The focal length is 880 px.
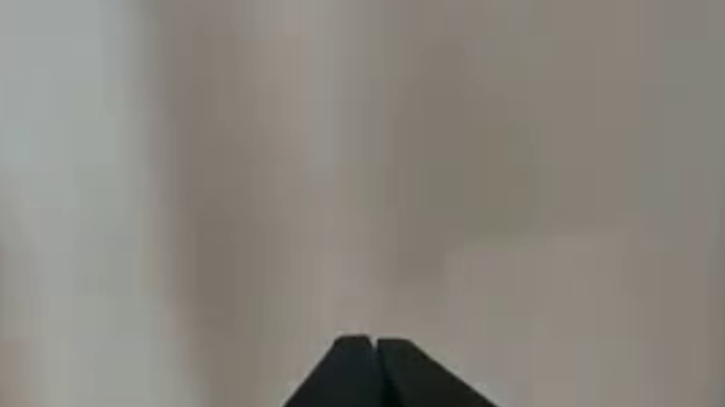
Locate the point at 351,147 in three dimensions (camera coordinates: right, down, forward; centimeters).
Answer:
(-0.3, -1.2, 18.7)

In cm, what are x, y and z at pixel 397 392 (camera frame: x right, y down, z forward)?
(0.3, 1.9, 9.0)

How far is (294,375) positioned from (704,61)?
0.11 meters

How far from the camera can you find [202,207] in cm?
18.6

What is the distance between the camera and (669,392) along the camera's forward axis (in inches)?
7.80

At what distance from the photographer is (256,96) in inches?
7.26

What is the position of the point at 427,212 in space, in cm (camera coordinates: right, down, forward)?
(1.3, 0.2, 19.0)

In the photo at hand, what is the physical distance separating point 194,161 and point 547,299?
0.08 m

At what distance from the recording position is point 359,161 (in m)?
0.19

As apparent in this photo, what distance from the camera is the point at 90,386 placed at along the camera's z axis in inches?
7.43

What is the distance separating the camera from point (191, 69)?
18.3 centimetres

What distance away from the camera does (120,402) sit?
0.622 feet

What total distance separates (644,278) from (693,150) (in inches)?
1.14

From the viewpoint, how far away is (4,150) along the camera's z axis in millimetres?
182

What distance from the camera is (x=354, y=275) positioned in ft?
0.62

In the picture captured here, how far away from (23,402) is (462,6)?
0.13 metres

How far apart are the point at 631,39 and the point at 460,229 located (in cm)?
5.3

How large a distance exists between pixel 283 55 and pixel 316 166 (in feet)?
0.08
